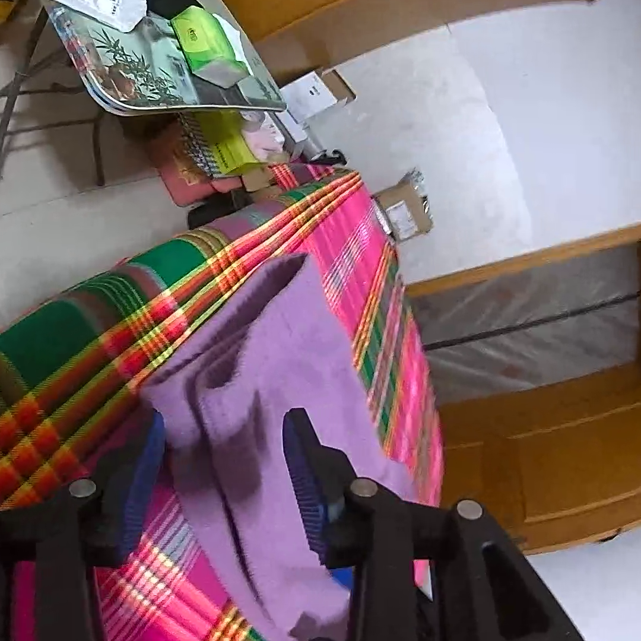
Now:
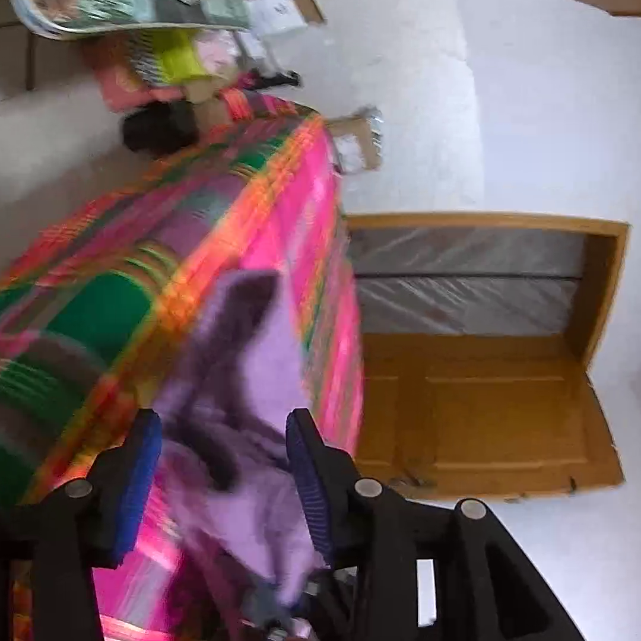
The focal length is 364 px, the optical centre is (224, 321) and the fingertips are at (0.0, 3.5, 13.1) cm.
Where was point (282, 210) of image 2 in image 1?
[325, 239]
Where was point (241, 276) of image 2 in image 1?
[277, 263]
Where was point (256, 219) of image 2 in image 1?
[298, 237]
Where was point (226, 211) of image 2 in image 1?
[267, 221]
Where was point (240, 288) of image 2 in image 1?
[275, 273]
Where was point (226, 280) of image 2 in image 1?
[269, 269]
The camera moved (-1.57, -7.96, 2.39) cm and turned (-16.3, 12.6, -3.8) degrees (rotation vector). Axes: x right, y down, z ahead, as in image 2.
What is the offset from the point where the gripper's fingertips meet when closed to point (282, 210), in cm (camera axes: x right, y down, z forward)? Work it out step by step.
Match in image 1: (325, 239)
Lens distortion: small
Corrected for the turn = (325, 239) rotated by (16.3, -12.6, 3.8) degrees = (257, 130)
Shift in y = 130 - 210 = -80 px
Pixels from centre = 130 - 321 = -191 px
Depth = (focal length * move down - pixels from centre * move ahead) / shift = (364 * (-7.96) - (-191) * 2.39) / (-80) = (-2897.44 - (-456.49)) / (-80) = -2440.95 / (-80) = 30.5 cm
Right of the camera ≈ 5.1 cm
Down from the camera ≈ -9.7 cm
From the fingertips = (right, down, depth) - fingertips = (5.1, -9.7, 30.5) - (0.0, 3.5, 13.1) = (5.1, -13.2, 17.4) cm
Would the fingertips close on that exact spot? no
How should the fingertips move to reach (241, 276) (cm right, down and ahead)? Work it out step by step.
Match in image 1: (277, 263)
Lens distortion: small
Corrected for the turn = (277, 263) rotated by (16.3, -12.6, 3.8) degrees = (205, 151)
Shift in y = 151 - 276 = -125 px
Pixels from centre = 151 - 321 = -170 px
Depth = (focal length * move down - pixels from centre * move ahead) / shift = (364 * (-7.96) - (-170) * 2.39) / (-125) = (-2897.44 - (-406.3)) / (-125) = -2491.14 / (-125) = 19.9 cm
Right of the camera = (x - centre x) * depth / focal length = (241 - 224) * 19.9 / 364 = 0.9 cm
Down from the camera = (y - centre y) * depth / focal length = (276 - 321) * 19.9 / 364 = -2.5 cm
From the fingertips = (right, down, depth) - fingertips = (0.9, -2.5, 19.9) - (0.0, 3.5, 13.1) = (0.9, -6.0, 6.8) cm
Would the fingertips close on that exact spot? no
